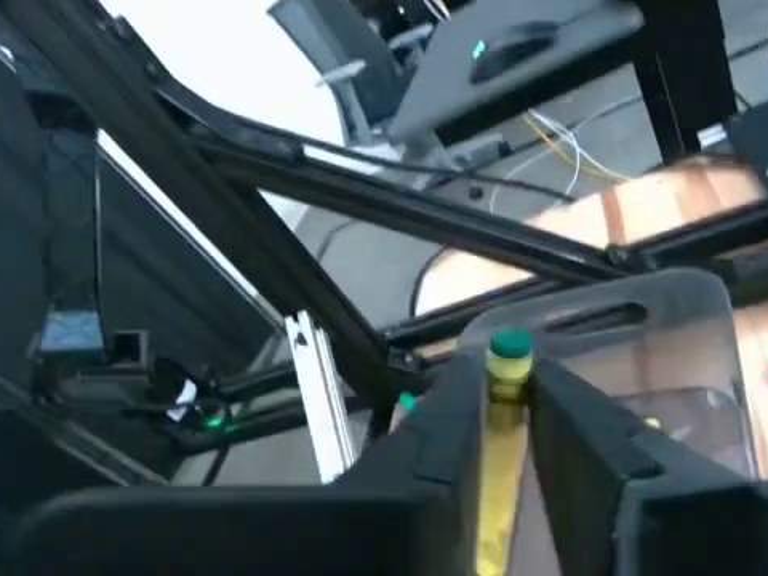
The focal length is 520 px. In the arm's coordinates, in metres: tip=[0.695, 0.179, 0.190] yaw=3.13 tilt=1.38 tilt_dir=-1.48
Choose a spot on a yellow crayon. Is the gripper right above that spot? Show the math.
Yellow crayon: pixel (498, 421)
Where the gripper would land: (510, 376)
Gap right in the image ≈ -0.004 m
Gap up in the image ≈ -0.010 m
Image right, in the arm's axes = (cos(yaw), sin(yaw)) = (cos(3.13), sin(3.13)) = (-1.000, 0.012)
Image up, in the arm's axes = (-sin(yaw), cos(yaw)) = (-0.012, -1.000)
Move = gap right × image right + gap up × image up = -0.004 × (-1.000, 0.012) + (-0.010) × (-0.012, -1.000) = (0.004, 0.010) m
New position = tip + move = (0.695, 0.179) + (0.004, 0.010) = (0.699, 0.189) m
Distance to move = √(0.004² + 0.010²) = 0.011 m
Lined up (within 0.02 m)? 0.011 < 0.02, so yes
